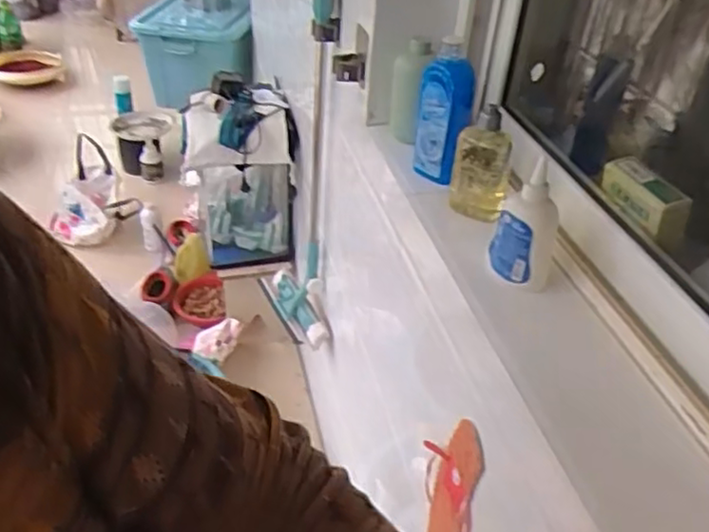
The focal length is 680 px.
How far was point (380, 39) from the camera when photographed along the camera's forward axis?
943 millimetres

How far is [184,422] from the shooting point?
0.30m

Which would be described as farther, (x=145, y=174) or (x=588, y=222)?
(x=145, y=174)

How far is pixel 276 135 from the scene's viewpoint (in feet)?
5.25

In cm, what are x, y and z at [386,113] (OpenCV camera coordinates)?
(4.8, -22.9, 101.7)

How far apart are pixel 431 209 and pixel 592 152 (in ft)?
1.28

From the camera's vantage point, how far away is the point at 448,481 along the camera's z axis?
2.600 ft

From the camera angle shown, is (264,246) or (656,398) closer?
(656,398)

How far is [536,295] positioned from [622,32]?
45.5 centimetres

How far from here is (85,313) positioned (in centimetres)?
26.9

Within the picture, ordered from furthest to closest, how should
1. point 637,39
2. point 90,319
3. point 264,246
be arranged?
point 264,246, point 637,39, point 90,319

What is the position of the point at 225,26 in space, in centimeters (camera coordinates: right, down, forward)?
(-41.8, -77.8, 219.6)

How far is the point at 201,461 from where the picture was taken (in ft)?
1.02

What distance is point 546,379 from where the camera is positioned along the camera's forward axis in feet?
2.14

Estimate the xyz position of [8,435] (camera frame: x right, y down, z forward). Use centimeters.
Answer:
(-11.7, 5.7, 22.8)

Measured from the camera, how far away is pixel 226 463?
321 millimetres

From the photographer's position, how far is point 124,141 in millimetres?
2420

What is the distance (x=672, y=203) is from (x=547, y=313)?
184 millimetres

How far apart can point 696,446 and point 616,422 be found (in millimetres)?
65

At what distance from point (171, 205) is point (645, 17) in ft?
5.37

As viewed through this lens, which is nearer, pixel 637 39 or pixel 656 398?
pixel 656 398

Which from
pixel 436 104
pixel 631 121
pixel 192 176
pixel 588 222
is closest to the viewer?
pixel 588 222

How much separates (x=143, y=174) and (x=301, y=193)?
0.94 meters
